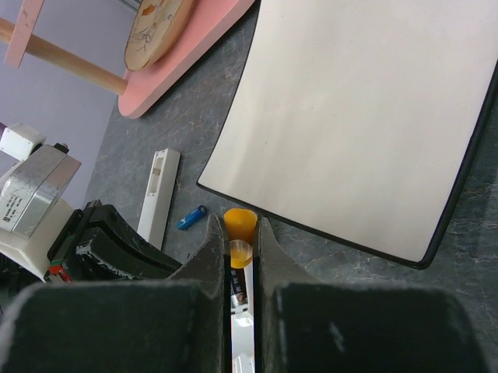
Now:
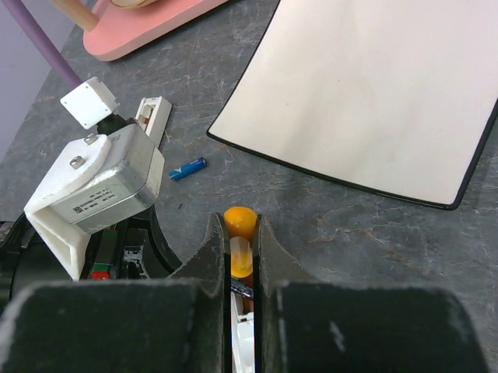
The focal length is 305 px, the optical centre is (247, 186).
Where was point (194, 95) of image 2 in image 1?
[196, 141]
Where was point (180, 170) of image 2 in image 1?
[184, 220]
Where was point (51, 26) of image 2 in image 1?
[103, 94]
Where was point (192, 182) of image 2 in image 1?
[196, 230]
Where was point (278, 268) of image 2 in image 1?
on the gripper
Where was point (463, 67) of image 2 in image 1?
[441, 70]
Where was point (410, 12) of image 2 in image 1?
[380, 12]
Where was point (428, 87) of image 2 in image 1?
[402, 102]
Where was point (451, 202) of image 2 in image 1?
[420, 259]
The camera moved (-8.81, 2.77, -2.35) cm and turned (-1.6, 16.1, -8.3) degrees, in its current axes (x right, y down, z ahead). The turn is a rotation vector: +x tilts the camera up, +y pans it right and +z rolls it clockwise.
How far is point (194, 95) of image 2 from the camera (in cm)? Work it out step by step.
Same point in image 1: (196, 141)
Lens distortion: small
Corrected for the turn = (196, 141) rotated by (1.6, -16.1, 8.3) degrees = (109, 114)
Parallax in x = 109 − 194 = -85 px
Pixels from centre = 109 − 247 = -138 px
Depth = (focal length × move right − pixels from centre × move ahead) / parallax = (305 × (-8.81) − (-138) × (-2.35)) / (-85) = (-2687.05 − 324.3) / (-85) = -3011.35 / (-85) = 35.4 cm
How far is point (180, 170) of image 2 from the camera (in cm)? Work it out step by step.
Same point in image 1: (184, 220)
Lens distortion: small
Corrected for the turn = (184, 220) rotated by (1.6, -16.1, 8.3) degrees = (83, 197)
Parallax in x = 83 − 180 = -97 px
Pixels from centre = 83 − 247 = -164 px
Depth = (focal length × move right − pixels from centre × move ahead) / parallax = (305 × (-8.81) − (-164) × (-2.35)) / (-97) = (-2687.05 − 385.4) / (-97) = -3072.45 / (-97) = 31.7 cm
